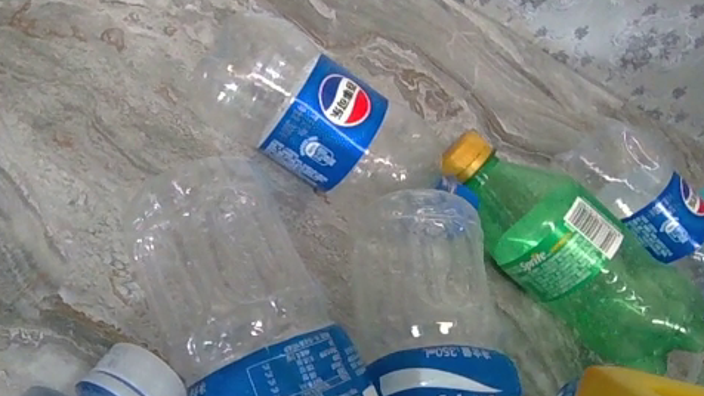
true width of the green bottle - 0.058 m.
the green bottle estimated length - 0.154 m.
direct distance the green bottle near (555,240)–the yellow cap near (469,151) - 0.062 m.
